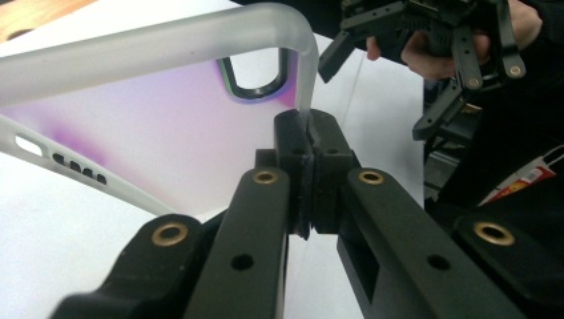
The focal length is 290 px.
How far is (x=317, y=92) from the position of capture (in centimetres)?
39.7

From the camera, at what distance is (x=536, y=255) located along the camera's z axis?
5.6 centimetres

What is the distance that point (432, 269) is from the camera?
0.05 m

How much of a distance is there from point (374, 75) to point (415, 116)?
0.10 metres

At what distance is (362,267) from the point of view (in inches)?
2.97

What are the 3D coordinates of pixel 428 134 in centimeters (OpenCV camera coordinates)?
(10.1, -1.7, 19.7)

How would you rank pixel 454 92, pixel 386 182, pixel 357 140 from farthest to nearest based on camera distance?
1. pixel 357 140
2. pixel 454 92
3. pixel 386 182

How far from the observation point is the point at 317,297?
8.95 inches

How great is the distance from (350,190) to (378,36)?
0.673ft

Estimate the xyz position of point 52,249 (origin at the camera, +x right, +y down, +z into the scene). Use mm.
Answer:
(-166, 65, 207)

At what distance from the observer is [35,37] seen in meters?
0.34

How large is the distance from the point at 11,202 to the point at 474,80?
34.9 cm

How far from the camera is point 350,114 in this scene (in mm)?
383

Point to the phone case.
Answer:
[153,125]

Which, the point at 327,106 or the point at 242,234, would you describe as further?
the point at 327,106

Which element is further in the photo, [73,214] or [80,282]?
[73,214]

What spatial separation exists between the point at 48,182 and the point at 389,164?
1.105ft

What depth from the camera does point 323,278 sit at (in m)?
0.24
